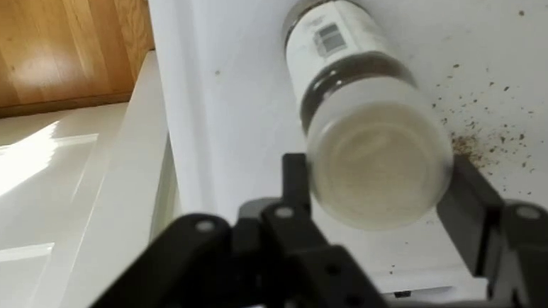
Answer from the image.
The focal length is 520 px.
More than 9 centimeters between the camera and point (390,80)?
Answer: Yes
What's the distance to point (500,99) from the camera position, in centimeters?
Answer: Around 28.8 centimeters.
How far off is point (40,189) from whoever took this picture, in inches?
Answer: Roughly 40.6 inches from the viewpoint.
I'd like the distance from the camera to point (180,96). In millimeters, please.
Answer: Its depth is about 272 millimeters.
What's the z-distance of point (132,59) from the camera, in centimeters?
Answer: Roughly 128.0 centimeters from the viewpoint.
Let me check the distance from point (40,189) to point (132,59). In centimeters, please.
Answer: Estimated: 40.7 centimeters.
